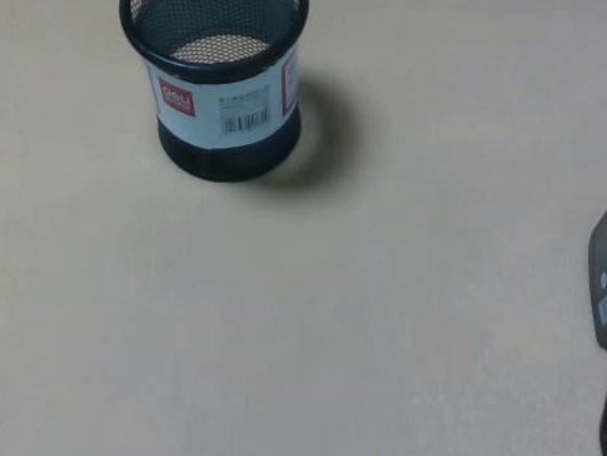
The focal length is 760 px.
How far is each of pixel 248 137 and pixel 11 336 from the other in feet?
0.510

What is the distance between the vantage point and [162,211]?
0.415 metres

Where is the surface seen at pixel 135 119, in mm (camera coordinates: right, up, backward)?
(-99, 64, -446)

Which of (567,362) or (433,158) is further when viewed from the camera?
(433,158)

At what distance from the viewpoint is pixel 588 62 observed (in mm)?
469

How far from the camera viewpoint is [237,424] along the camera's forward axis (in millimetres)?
359

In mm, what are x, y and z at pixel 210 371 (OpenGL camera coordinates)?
(-45, -69, -371)

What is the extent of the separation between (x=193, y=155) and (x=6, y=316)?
0.126 metres

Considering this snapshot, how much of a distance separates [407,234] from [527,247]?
0.202 feet

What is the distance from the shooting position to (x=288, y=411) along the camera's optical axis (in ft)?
1.187

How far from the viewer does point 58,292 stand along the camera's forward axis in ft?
1.281

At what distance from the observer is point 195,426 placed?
358mm

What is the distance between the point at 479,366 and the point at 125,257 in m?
0.187

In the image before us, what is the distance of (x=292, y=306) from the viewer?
38.8 centimetres

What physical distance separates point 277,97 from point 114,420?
174 mm

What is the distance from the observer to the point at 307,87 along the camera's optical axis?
0.459 meters

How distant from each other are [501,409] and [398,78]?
0.665 feet

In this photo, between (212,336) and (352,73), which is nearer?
(212,336)

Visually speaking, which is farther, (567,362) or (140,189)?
(140,189)

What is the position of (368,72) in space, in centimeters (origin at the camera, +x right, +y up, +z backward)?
(4.0, 9.5, -46.5)

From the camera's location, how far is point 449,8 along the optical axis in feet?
1.611
